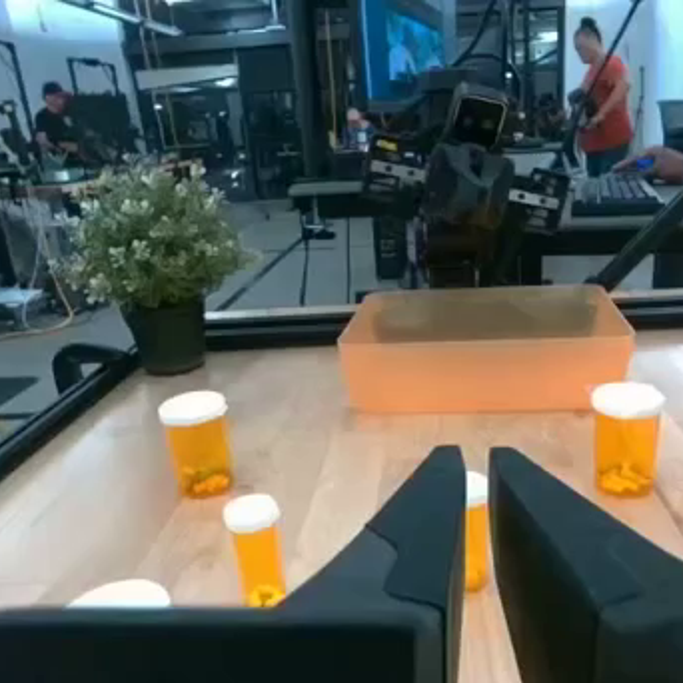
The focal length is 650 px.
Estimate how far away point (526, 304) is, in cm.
68.5
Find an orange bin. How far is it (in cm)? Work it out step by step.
Position in the image: (500, 348)
Edge pixels: (340, 354), (631, 346)
Span in pixels = sqrt((631 - 340)^2 + (354 - 346)^2) = 291 px
Actual span ≈ 23.8 cm
Depth = focal length * actual span / span in pixels = 650 * 23.8 / 291 = 53.2 cm
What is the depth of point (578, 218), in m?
1.101
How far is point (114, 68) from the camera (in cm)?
417.9
